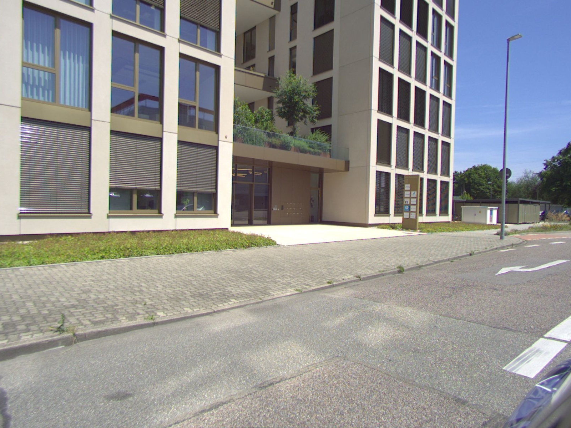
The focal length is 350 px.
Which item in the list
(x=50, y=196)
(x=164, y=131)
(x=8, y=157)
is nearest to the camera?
(x=8, y=157)

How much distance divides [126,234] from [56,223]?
2292 mm

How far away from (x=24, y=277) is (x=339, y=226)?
19063 mm

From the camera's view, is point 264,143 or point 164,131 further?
point 264,143

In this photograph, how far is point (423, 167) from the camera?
99.9ft

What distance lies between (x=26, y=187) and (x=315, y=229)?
13811 mm

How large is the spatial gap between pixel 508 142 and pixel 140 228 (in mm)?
18486

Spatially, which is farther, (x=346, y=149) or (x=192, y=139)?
(x=346, y=149)

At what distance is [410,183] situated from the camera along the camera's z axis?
24.3 metres

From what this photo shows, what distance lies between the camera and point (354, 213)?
25609mm

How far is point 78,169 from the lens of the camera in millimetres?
11936

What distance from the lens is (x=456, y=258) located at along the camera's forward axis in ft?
39.9

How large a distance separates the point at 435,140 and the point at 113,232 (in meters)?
28.2

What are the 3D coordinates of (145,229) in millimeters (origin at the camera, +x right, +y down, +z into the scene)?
(-5496, 582, 13567)

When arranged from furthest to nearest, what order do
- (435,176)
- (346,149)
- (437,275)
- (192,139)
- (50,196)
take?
(435,176) → (346,149) → (192,139) → (50,196) → (437,275)

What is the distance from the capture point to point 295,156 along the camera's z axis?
71.7ft

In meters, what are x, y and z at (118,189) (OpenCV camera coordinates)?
(-6.45, -0.89, 13.29)

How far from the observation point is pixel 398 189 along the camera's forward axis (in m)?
28.0

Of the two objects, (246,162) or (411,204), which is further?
(411,204)

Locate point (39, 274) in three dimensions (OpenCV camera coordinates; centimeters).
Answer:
(-497, 119, 685)

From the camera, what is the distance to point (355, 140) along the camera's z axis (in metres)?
25.5

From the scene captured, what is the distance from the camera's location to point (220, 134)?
15.9 meters

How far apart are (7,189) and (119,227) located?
3.62 m
